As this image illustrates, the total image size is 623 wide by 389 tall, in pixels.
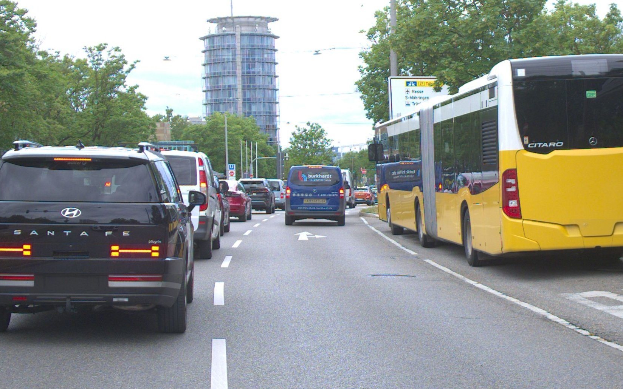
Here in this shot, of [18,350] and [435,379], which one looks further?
[18,350]

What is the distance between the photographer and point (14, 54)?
7032cm

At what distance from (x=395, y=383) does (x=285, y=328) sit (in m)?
3.30

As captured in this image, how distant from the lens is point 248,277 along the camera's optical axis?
18.5 meters

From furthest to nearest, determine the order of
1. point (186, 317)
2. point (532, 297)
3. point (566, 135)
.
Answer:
point (566, 135) → point (532, 297) → point (186, 317)

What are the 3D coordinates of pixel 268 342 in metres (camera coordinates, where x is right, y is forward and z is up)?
(-0.38, 11.65, -1.32)

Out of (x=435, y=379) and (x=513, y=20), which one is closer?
(x=435, y=379)

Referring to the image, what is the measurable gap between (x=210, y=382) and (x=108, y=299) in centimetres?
138

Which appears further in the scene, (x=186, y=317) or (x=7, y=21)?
(x=7, y=21)

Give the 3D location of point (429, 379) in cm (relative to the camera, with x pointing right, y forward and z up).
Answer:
(89, 973, -138)

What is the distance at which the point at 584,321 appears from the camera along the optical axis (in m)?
13.3

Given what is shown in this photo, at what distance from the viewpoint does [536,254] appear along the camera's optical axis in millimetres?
18238

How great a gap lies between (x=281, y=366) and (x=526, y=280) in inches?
339

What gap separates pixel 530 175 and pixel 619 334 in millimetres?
5595

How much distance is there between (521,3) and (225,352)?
27.3m

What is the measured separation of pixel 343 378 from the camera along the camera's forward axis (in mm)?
9775

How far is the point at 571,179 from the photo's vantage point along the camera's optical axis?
17635 millimetres

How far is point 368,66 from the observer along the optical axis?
4915 centimetres

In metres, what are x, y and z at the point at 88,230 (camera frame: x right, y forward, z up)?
(-1.78, 10.34, -0.29)

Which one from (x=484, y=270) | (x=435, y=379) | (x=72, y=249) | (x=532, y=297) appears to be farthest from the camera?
(x=484, y=270)

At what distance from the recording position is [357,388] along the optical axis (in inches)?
364

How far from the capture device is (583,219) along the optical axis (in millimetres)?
17674

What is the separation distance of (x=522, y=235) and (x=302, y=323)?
5.53 metres
